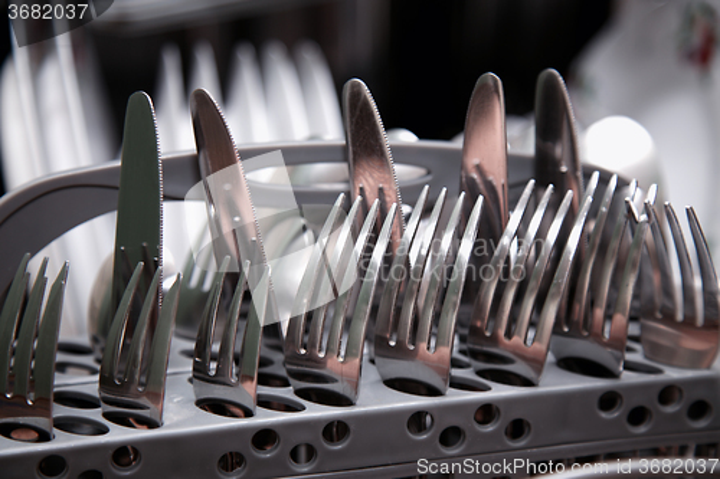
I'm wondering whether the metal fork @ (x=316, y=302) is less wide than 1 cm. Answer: no
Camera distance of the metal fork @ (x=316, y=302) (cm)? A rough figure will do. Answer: roughly 29 cm
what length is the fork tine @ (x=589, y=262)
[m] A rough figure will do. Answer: roughly 0.06 m
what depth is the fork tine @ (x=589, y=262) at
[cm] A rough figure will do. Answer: roughly 30 cm
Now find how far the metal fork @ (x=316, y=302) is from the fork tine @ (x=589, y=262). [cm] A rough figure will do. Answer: roughly 10 cm
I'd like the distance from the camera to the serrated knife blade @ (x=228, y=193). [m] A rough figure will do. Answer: roughly 0.29 m
